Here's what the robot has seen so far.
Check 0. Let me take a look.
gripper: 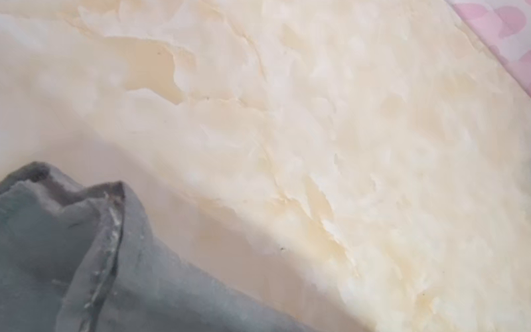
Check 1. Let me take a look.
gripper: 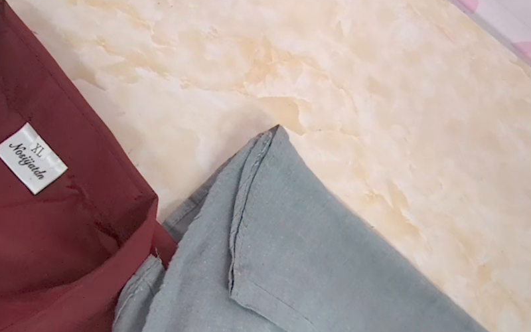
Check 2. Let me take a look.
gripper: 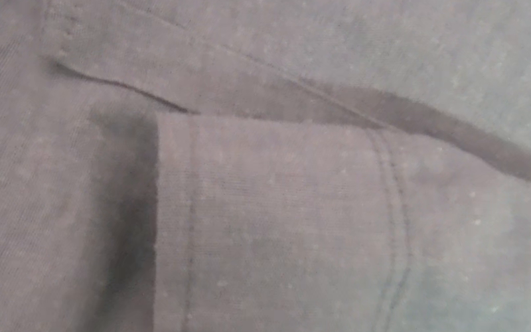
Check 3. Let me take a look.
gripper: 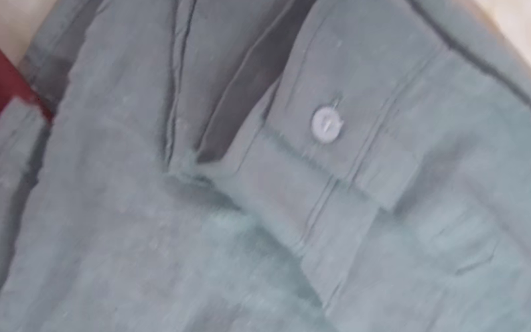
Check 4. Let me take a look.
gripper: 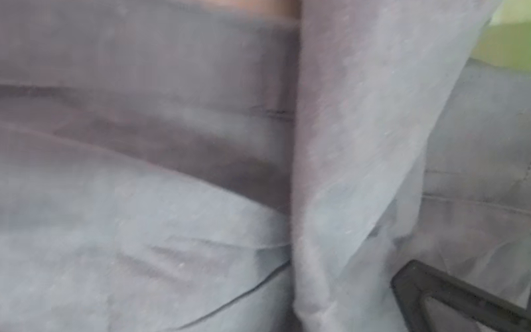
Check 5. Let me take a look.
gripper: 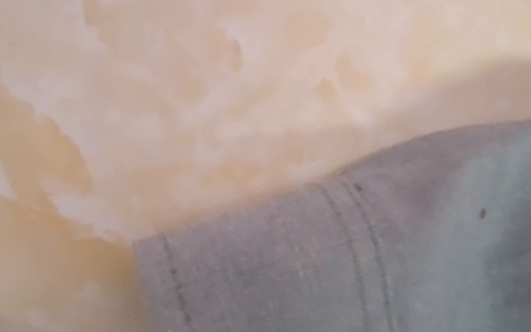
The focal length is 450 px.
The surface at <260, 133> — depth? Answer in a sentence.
The surface at <260, 133> is at a depth of 4.4 inches.

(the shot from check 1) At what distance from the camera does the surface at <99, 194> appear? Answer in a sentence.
The surface at <99, 194> appears at a camera distance of 9.7 inches.

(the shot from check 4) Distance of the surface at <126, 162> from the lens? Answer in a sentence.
The range from the camera to the surface at <126, 162> is 5.3 inches.

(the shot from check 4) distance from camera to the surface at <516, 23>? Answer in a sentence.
The surface at <516, 23> sits 10.4 inches from the camera.

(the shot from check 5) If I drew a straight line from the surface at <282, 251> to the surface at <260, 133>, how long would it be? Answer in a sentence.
The distance from the surface at <282, 251> to the surface at <260, 133> is 1.1 inches.

